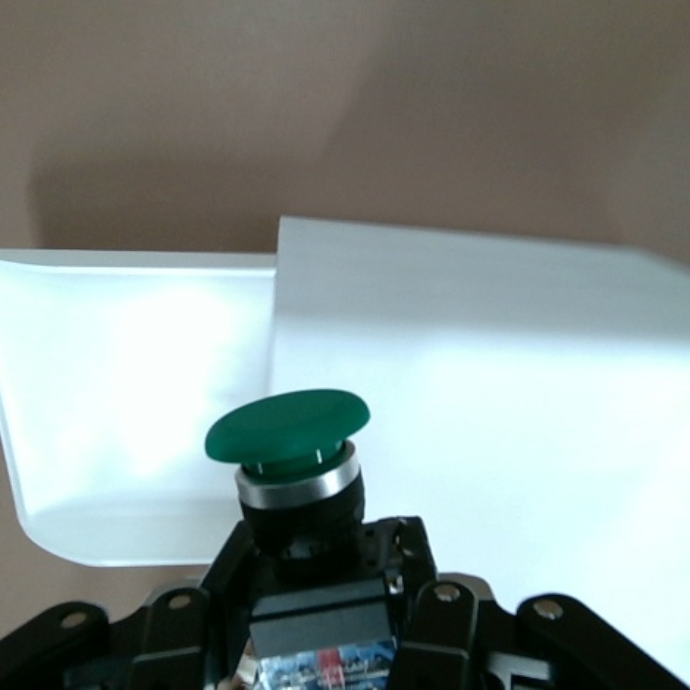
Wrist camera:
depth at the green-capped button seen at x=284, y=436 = 12.2 cm
